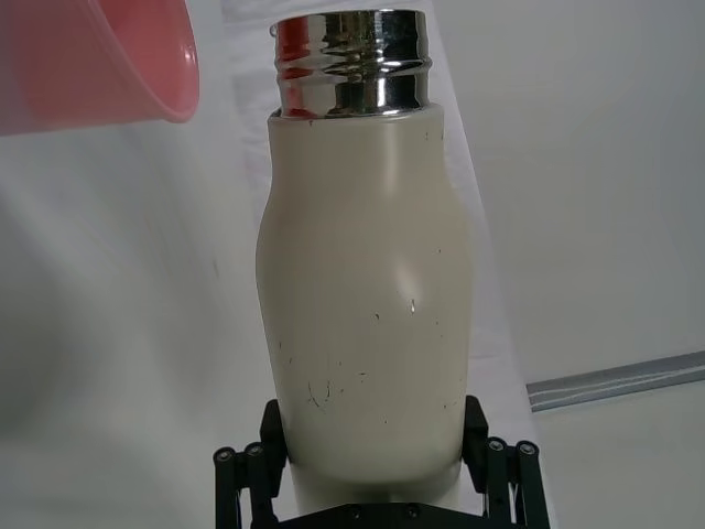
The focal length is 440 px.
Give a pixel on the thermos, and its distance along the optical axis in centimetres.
(364, 299), 10.3 centimetres
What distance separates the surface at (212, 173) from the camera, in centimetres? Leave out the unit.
42.8
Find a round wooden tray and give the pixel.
Not in this picture
